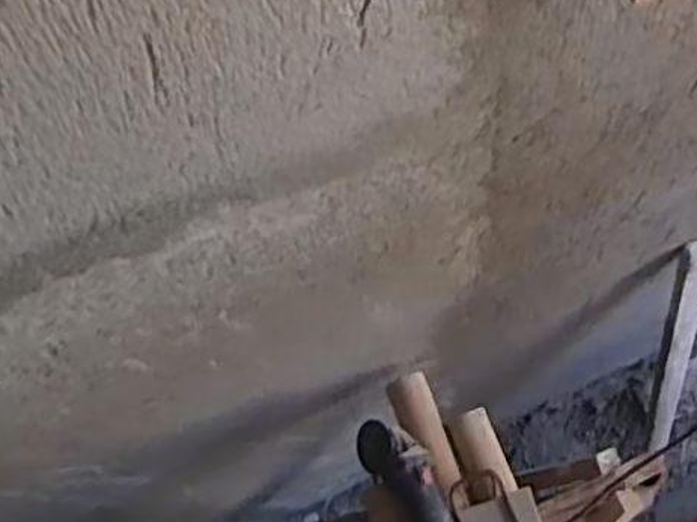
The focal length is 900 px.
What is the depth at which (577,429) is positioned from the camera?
2.834m

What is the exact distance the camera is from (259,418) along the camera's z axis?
5.085ft

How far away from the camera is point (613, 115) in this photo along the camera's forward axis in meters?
0.936

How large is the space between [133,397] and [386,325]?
14.14 inches

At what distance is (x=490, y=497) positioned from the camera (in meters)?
1.420

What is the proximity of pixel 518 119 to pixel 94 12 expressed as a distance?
43.7 cm

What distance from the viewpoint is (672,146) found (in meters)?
1.093

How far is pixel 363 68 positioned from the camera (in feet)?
2.307

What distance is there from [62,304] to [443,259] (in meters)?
0.463

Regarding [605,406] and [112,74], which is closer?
[112,74]

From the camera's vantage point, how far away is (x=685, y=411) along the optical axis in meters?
2.743

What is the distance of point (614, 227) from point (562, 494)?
1.674 feet

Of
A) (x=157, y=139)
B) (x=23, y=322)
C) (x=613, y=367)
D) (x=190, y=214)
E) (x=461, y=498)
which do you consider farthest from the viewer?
(x=613, y=367)

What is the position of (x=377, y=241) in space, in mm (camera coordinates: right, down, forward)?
(34, -21, 1011)

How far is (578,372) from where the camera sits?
277.0 centimetres

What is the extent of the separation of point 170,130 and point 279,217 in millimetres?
207

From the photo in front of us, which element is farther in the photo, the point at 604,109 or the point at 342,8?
the point at 604,109

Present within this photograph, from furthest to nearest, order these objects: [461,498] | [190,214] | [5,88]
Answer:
[461,498] → [190,214] → [5,88]

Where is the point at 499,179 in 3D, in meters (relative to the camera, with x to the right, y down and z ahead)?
(0.167, -0.090, 0.983)

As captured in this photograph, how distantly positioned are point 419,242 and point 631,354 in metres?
1.839

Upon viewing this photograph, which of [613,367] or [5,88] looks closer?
[5,88]

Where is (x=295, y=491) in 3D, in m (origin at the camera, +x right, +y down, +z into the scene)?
(-0.136, 0.609, 2.384)

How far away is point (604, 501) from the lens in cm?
147.6
